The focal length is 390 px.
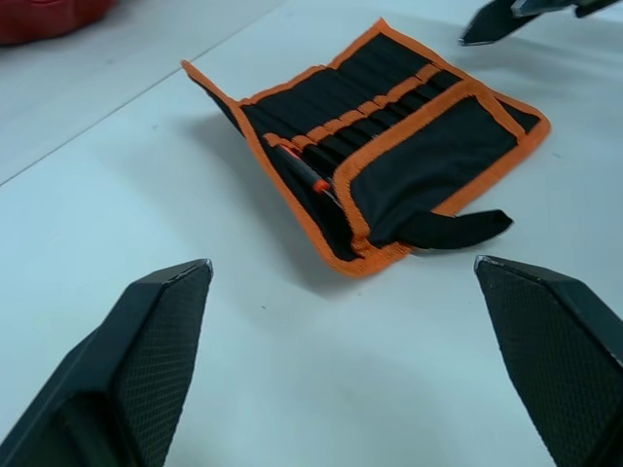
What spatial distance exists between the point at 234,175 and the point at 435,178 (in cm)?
12.0

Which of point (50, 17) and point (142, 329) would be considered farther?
point (50, 17)

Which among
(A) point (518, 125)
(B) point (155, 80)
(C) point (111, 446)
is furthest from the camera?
(B) point (155, 80)

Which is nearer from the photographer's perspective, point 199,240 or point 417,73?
point 199,240

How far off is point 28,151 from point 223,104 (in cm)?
14.5

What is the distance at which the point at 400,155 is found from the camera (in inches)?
8.69

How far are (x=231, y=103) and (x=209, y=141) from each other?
0.122 ft

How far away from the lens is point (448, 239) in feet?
0.64

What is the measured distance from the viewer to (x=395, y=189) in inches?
8.14

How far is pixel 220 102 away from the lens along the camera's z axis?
24.1 centimetres

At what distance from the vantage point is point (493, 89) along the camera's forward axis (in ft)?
0.96

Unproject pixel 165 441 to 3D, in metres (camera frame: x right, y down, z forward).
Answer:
(-0.027, 0.039, 0.071)

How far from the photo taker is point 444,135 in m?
0.23

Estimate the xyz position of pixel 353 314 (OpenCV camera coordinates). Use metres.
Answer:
(0.019, 0.037, 0.174)

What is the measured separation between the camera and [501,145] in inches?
9.40

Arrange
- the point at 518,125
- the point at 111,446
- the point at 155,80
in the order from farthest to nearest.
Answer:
the point at 155,80, the point at 518,125, the point at 111,446

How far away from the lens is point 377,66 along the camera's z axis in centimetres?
28.3

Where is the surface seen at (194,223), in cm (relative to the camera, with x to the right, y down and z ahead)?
(-6.5, -0.5, 21.1)

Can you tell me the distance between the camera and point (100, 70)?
332 millimetres

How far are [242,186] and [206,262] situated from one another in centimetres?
13.5

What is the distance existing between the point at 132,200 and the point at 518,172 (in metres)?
0.23
